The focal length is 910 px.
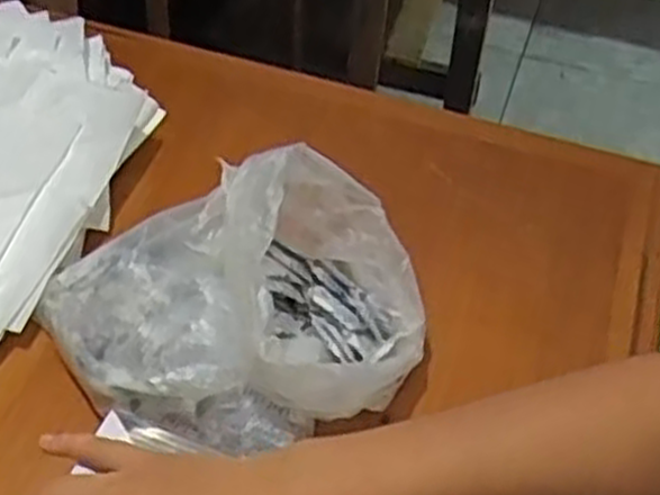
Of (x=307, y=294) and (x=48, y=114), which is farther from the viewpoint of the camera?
(x=48, y=114)

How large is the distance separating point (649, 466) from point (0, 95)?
0.550m

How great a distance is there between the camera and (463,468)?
365mm

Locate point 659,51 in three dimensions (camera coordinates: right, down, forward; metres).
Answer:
(0.737, -0.439, 2.024)

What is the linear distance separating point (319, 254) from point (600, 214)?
233mm

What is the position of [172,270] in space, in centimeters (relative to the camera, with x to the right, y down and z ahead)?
(-9.3, 1.4, 53.6)

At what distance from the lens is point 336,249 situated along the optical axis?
600 mm

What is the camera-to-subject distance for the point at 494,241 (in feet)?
2.240

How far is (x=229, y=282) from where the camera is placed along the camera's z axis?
1.702ft

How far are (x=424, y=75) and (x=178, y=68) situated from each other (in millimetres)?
939

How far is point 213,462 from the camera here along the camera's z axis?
1.302 feet

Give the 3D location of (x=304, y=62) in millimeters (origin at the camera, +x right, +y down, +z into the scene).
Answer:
(-50, -355, 1737)

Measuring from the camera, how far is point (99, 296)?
21.21 inches

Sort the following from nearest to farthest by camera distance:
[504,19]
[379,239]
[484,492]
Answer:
[484,492] → [379,239] → [504,19]

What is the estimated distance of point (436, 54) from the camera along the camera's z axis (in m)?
2.186

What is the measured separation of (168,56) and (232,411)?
1.350ft

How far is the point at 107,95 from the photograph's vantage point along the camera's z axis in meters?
0.696

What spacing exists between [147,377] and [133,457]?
0.323 ft

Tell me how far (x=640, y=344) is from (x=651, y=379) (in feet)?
0.997

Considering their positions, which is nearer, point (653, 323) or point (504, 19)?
point (653, 323)

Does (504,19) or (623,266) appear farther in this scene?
(504,19)

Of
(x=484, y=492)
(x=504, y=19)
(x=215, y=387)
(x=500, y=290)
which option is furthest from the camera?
(x=504, y=19)

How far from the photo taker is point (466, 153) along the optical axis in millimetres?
725
